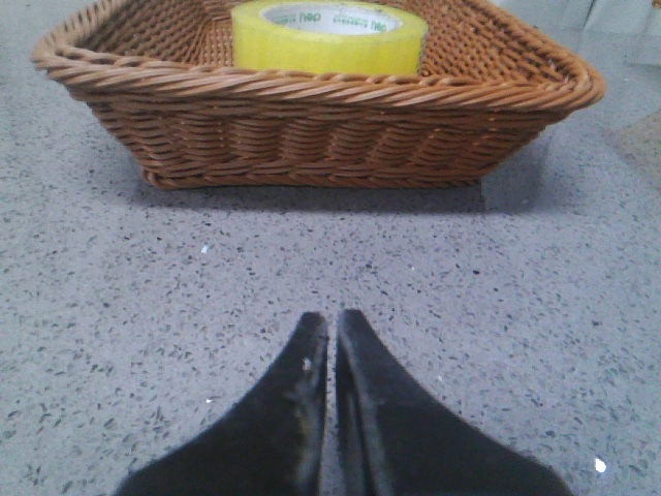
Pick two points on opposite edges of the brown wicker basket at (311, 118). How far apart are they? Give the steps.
True span ~ 21.3 cm
Edges: (71, 94), (602, 94)
Apparent span = 602 - 71 = 531 px
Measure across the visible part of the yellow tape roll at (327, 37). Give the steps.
True span ~ 10.2 cm
Edges: (233, 34), (424, 39)
Apparent span = sqrt((424 - 233)**2 + (39 - 34)**2) = 191 px
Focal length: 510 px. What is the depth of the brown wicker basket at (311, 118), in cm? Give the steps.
Distance = focal length * true span / apparent span = 510 * 21.3 / 531 = 20.5 cm
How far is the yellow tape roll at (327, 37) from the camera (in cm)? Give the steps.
Distance = focal length * true span / apparent span = 510 * 10.2 / 191 = 27.2 cm
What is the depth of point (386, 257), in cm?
21.7
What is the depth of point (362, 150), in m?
0.232
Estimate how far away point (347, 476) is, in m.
0.094
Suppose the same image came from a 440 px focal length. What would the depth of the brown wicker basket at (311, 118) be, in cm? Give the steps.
Distance = focal length * true span / apparent span = 440 * 21.3 / 531 = 17.6 cm
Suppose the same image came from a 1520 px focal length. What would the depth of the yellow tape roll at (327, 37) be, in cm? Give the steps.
Distance = focal length * true span / apparent span = 1520 * 10.2 / 191 = 81.2 cm
